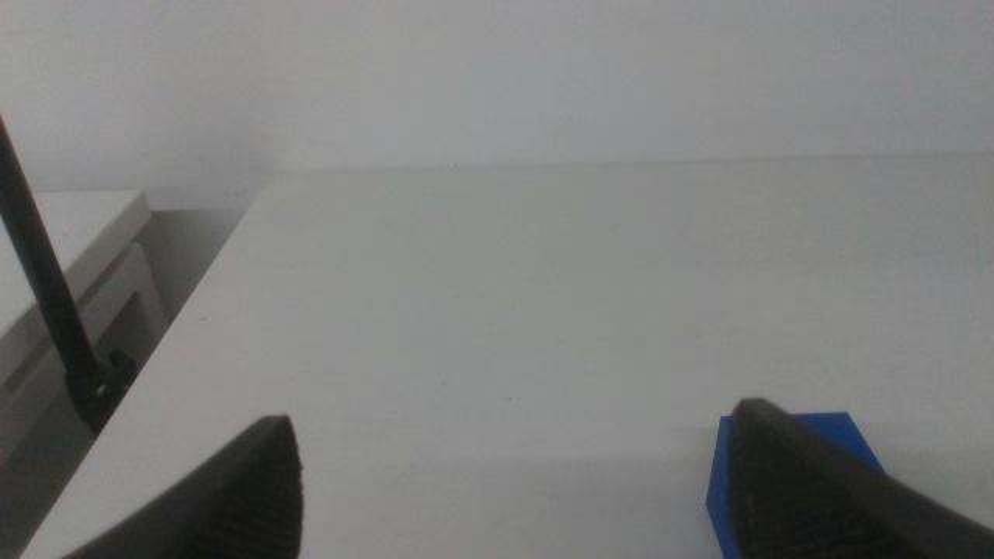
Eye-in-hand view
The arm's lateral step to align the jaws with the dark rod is 271 millimetres left.
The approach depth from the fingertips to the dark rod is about 284 millimetres.
